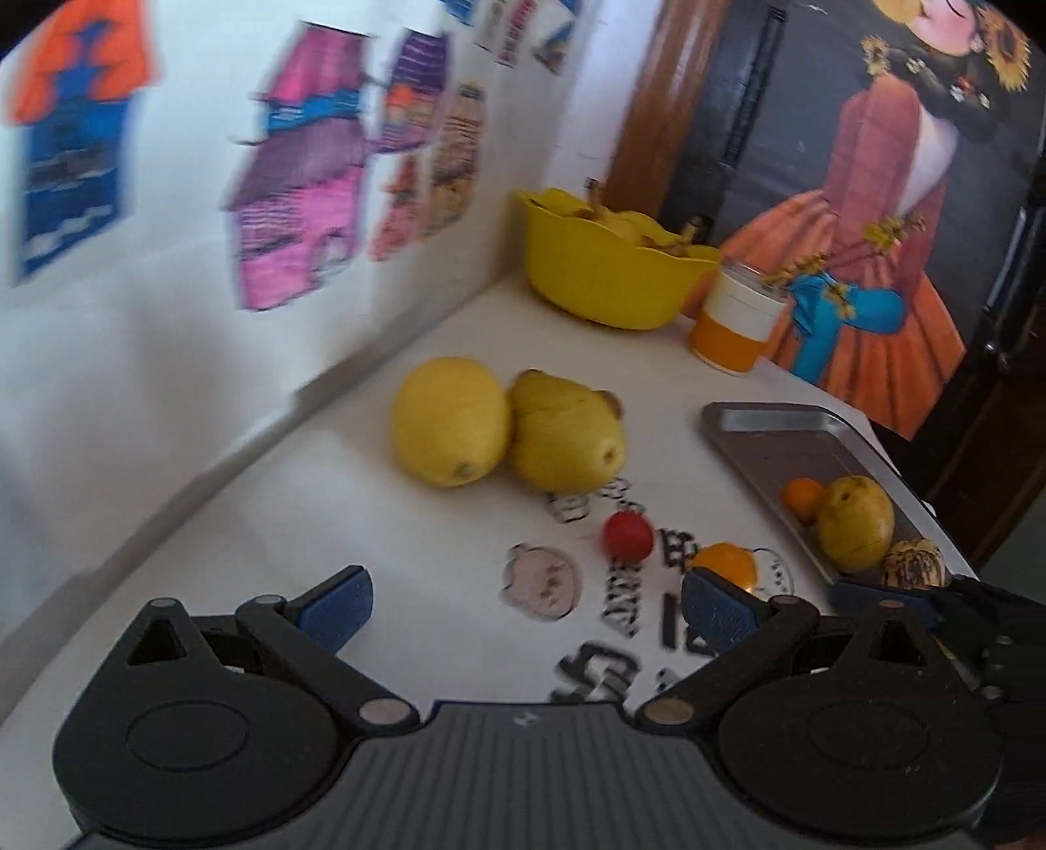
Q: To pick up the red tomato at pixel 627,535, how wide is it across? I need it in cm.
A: Around 2.4 cm.
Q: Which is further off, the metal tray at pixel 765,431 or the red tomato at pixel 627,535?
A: The metal tray.
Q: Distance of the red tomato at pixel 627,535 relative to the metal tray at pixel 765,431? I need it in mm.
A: Around 227 mm.
